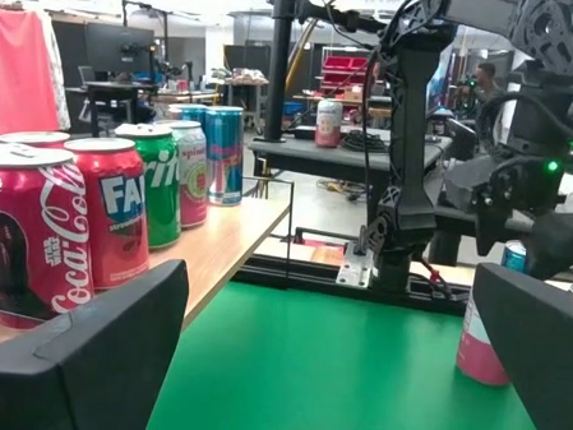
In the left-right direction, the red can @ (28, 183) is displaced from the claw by 177 mm left.
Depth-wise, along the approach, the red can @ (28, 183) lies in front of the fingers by 149 mm.
